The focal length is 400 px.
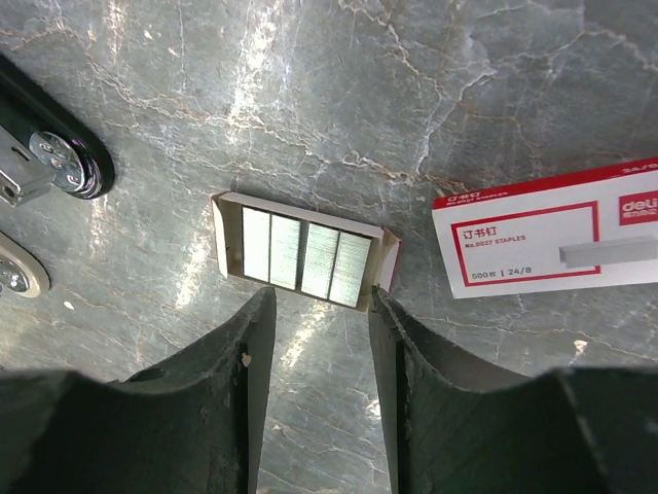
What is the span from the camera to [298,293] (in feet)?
0.581

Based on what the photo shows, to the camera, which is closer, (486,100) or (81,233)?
(486,100)

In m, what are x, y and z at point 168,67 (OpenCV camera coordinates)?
(-0.059, -0.067, 0.148)

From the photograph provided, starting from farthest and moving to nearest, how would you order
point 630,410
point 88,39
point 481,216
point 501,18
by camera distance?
point 88,39 → point 481,216 → point 501,18 → point 630,410

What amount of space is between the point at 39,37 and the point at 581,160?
0.204 m

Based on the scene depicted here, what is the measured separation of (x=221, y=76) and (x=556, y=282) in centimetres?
13.7

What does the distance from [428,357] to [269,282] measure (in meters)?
0.105

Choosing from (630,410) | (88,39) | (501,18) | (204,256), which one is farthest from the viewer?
(204,256)

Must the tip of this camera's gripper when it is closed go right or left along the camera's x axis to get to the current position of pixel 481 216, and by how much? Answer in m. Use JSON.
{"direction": "right", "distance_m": 0.053}

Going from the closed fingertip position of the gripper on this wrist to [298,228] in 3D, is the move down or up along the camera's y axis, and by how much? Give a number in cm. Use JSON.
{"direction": "up", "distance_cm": 2.6}

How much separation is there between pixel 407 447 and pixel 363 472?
0.208 meters

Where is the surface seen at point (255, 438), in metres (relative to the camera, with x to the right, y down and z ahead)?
(-0.019, 0.050, 0.104)

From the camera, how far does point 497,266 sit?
13.9cm

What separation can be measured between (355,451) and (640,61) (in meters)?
0.238

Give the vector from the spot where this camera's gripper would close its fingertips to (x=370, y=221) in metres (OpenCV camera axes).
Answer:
(0.019, -0.028, 0.008)

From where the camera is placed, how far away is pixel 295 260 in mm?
168

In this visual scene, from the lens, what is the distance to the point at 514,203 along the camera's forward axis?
4.95 inches

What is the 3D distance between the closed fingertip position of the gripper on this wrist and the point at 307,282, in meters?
0.024

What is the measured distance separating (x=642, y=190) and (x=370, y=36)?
0.091 metres

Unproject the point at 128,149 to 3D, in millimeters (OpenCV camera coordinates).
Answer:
(-87, -43, 175)

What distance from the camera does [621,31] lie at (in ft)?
0.340

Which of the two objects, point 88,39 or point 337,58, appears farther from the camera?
point 88,39

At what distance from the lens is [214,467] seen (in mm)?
68

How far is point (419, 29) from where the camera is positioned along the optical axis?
117 mm

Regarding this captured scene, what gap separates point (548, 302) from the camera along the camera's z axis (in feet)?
0.501

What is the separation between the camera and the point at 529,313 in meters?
0.158

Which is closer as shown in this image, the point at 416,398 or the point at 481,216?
the point at 416,398
